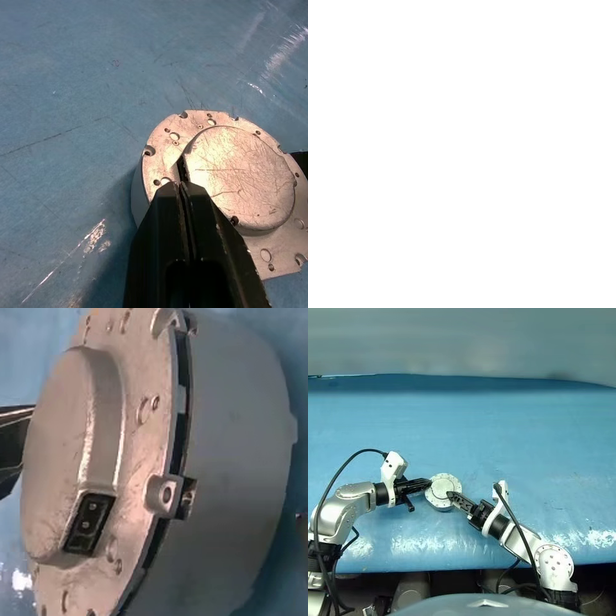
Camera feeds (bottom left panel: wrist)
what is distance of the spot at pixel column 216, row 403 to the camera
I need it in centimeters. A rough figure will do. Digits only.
9
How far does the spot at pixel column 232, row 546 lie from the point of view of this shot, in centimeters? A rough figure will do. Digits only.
10
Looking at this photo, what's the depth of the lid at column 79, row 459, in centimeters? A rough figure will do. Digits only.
10
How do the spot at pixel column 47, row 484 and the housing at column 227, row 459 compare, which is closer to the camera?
housing at column 227, row 459
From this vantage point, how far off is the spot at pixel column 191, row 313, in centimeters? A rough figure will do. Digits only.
10
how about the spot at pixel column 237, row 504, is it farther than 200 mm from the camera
No
